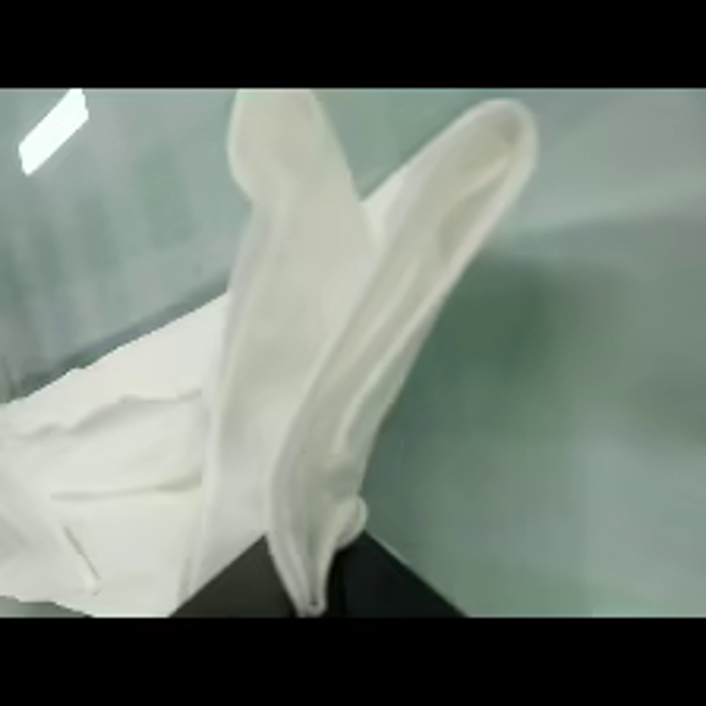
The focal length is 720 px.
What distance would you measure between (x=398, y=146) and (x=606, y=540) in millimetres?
118

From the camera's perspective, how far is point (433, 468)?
22.6 cm

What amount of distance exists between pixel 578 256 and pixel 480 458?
0.066 metres

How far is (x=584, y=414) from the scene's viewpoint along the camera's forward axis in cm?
18.1

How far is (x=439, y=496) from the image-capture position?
0.227m

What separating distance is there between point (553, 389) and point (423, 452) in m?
0.053

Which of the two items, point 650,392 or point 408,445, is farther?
point 408,445

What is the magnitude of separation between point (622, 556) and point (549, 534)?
20mm

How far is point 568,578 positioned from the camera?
7.75 inches

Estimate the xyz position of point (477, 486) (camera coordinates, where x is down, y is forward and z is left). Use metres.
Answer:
(0.028, 0.214, -0.051)

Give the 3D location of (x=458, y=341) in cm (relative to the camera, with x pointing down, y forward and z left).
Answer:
(-1.4, 20.7, -4.3)

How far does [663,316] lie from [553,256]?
0.097ft

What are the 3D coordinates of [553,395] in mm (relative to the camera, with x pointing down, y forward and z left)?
(1, 186, -64)

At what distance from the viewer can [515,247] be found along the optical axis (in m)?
0.183

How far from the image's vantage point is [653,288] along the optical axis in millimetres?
159

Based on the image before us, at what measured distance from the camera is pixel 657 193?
0.500ft

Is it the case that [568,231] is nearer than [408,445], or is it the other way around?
[568,231]

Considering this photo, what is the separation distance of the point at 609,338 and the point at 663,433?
0.025 metres

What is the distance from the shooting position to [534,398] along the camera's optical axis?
0.628 ft

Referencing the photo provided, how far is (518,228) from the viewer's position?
180mm
